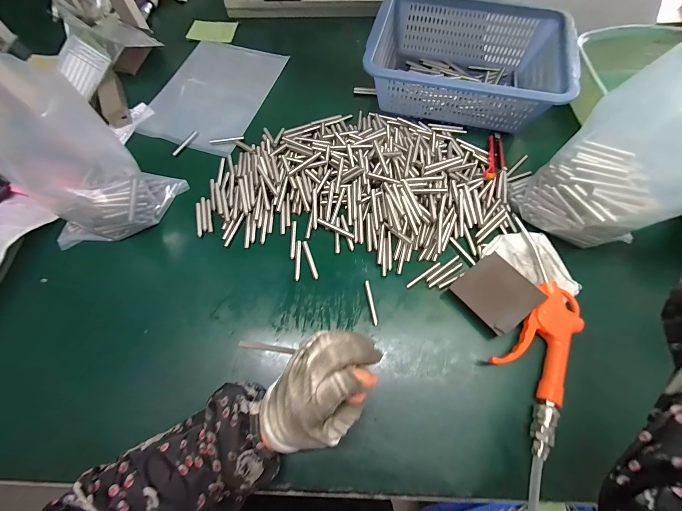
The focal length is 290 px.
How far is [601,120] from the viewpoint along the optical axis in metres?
0.327

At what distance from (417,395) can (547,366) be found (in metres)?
0.153

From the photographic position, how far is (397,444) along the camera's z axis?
313 millimetres

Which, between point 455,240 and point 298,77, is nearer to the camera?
point 455,240

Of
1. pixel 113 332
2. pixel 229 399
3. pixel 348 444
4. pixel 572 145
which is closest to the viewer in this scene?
pixel 229 399

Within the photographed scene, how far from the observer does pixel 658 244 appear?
0.434 metres

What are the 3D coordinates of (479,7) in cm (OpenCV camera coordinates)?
(25.5, -45.8, 53.2)

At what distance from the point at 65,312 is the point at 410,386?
499mm

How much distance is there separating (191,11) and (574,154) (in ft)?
2.869

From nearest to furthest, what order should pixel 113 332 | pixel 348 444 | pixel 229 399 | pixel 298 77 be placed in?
pixel 229 399, pixel 348 444, pixel 113 332, pixel 298 77

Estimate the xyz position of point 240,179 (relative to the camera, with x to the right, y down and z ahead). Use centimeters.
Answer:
(-15.3, -11.6, 44.0)

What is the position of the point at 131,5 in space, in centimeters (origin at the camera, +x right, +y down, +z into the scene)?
(-42.7, -51.1, 58.9)

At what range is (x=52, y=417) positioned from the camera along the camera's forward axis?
1.300 feet

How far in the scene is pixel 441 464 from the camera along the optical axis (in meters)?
0.306

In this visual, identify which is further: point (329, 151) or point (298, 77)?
point (298, 77)

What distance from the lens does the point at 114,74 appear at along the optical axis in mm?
541

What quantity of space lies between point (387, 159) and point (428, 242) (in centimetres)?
14.1

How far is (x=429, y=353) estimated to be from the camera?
1.153 feet

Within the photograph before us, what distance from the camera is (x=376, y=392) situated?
337 mm

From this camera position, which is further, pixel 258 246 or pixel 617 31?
pixel 617 31

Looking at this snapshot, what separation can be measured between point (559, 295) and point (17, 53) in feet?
3.857

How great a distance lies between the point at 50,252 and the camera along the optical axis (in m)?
0.411

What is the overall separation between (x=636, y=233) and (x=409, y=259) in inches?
15.24
